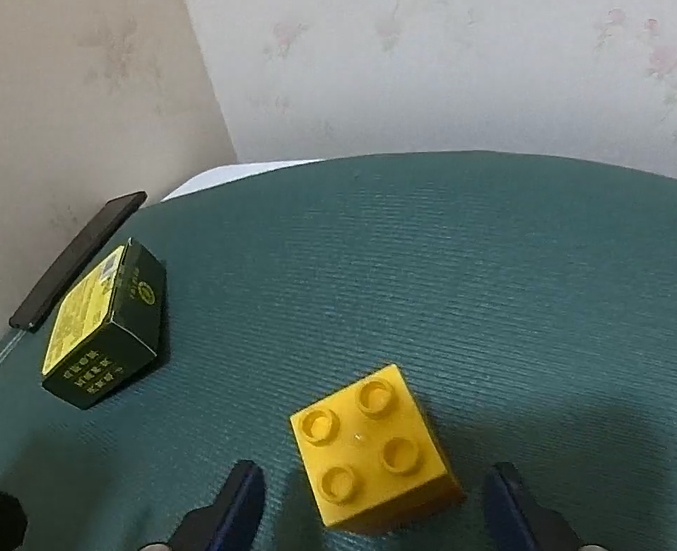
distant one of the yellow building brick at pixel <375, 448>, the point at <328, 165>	The point at <328, 165>.
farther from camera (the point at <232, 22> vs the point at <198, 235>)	The point at <232, 22>.
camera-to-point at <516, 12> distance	12 inches.
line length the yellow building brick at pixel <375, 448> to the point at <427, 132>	16 inches.
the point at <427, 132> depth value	17 inches.
